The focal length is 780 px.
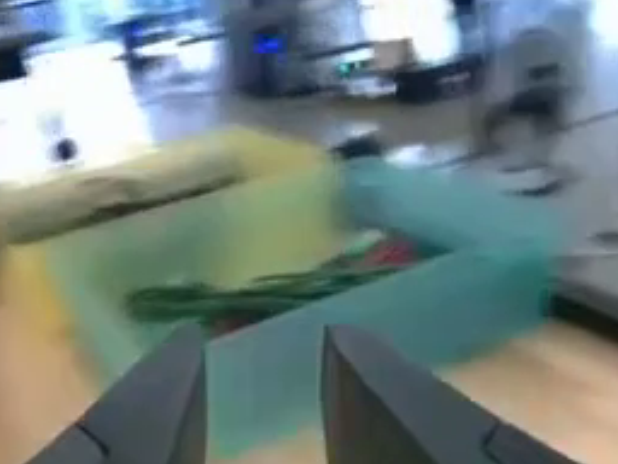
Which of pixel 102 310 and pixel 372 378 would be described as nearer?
pixel 372 378

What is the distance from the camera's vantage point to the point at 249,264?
55.6 centimetres

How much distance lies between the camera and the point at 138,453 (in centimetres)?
6.6

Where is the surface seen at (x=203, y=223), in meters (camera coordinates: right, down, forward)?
(-0.073, -0.006, 0.529)

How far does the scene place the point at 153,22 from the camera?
15.142 feet

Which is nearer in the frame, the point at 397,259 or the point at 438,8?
the point at 397,259

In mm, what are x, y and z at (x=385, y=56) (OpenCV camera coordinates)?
(413, -1004, 4571)

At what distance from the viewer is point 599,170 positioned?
10.918 ft

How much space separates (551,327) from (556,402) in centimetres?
7.4

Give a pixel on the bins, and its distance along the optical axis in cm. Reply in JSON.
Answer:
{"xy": [266, 351], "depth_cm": 35.5}

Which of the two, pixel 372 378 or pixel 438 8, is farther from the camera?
pixel 438 8

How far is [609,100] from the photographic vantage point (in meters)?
3.903

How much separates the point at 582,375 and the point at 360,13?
14.156 ft

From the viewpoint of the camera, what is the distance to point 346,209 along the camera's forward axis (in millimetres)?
595

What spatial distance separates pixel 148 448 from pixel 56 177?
638mm

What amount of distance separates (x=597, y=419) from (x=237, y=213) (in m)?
0.258

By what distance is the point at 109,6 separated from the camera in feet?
14.766

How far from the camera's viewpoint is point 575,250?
265.5cm
